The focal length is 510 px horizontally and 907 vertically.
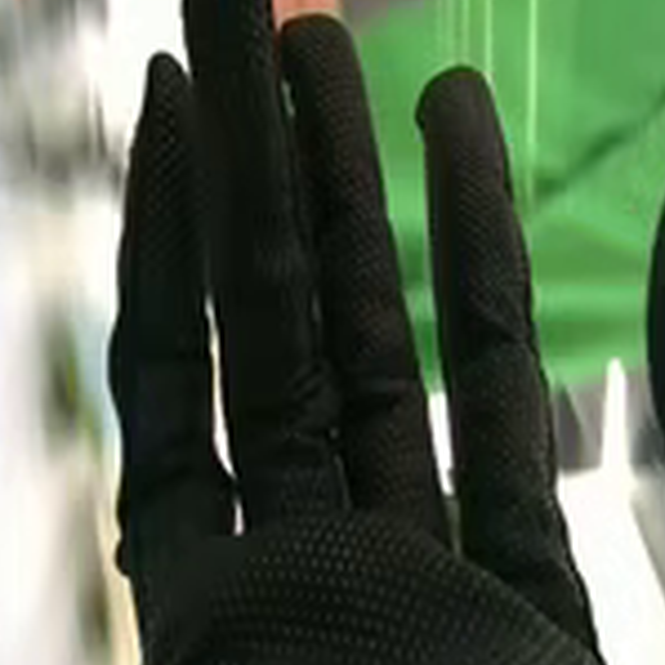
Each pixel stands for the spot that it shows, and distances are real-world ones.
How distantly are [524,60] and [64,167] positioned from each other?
1.35m

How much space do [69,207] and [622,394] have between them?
323.3cm

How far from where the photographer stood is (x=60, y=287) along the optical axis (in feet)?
0.82

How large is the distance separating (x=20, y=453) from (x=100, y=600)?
7.4 centimetres

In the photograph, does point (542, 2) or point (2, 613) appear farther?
point (542, 2)

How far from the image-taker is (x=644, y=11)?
1320mm

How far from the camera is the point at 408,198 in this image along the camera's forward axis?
1.42 m

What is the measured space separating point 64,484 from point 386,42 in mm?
1211

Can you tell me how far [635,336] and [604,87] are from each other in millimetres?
455

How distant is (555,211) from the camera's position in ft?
4.72

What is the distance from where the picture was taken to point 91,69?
0.917ft

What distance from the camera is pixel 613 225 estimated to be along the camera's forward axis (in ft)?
4.71

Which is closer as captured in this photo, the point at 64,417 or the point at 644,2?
the point at 64,417

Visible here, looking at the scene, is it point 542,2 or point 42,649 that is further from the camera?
point 542,2

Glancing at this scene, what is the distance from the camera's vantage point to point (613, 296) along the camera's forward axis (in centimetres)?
148.1

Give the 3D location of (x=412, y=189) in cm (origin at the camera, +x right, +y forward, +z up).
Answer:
(22.9, 141.0, 22.8)

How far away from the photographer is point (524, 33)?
134.5 centimetres

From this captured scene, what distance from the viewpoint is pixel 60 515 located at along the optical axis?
0.25m

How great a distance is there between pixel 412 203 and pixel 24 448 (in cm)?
127.0

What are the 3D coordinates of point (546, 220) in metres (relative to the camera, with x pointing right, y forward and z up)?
(0.631, 1.444, 0.185)

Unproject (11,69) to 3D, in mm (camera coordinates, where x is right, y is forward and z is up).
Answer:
(-139, 221, 64)
